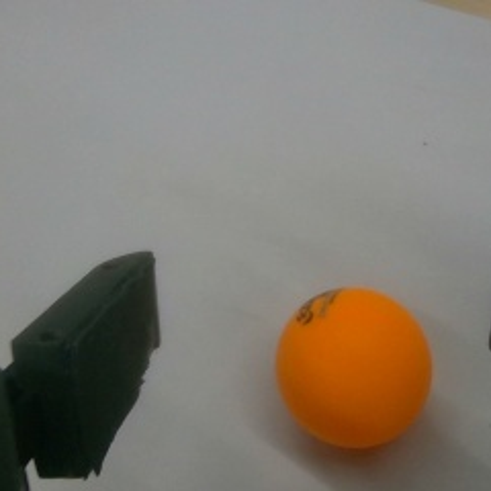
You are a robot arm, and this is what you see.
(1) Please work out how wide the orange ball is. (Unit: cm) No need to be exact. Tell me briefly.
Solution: Approximately 4 centimetres.
